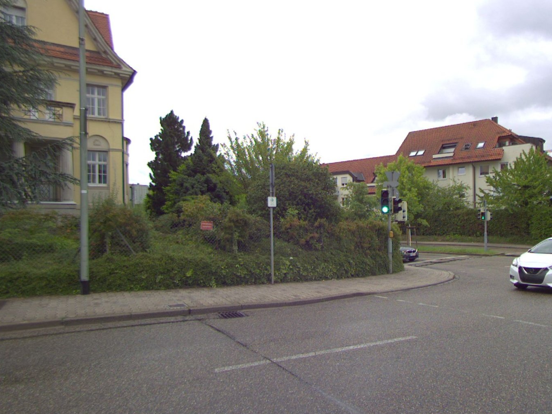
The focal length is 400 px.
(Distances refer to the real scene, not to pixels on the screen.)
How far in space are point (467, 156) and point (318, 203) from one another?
126ft

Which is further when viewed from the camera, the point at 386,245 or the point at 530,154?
the point at 530,154

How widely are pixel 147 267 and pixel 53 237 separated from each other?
3.09m

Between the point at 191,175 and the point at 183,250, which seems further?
the point at 191,175

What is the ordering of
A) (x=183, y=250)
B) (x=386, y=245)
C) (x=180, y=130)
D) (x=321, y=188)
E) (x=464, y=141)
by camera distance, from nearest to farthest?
(x=183, y=250), (x=321, y=188), (x=386, y=245), (x=180, y=130), (x=464, y=141)

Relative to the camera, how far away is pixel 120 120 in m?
22.0

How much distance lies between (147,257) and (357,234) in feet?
22.8

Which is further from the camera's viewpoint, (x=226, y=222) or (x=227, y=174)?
(x=227, y=174)

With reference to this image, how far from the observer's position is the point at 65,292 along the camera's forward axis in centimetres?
845

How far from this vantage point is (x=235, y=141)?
57.8 ft

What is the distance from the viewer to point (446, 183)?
4763cm

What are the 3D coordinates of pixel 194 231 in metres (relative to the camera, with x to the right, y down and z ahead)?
(-2.41, 0.70, 12.18)

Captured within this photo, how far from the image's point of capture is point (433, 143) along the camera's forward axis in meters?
50.8

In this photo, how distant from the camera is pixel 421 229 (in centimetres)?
4338

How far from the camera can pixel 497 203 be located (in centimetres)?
4140

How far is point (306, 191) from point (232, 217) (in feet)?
12.4

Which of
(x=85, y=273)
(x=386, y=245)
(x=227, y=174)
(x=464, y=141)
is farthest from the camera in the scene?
(x=464, y=141)

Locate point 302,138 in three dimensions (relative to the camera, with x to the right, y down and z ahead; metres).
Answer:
(1.19, -2.86, 17.62)

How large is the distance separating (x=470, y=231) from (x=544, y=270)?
3136cm

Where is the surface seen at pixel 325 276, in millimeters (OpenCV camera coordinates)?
(1463, 1977, 11726)

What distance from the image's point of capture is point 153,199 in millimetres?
23424

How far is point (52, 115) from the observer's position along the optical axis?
20892 mm

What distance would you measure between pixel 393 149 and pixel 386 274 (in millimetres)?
44754
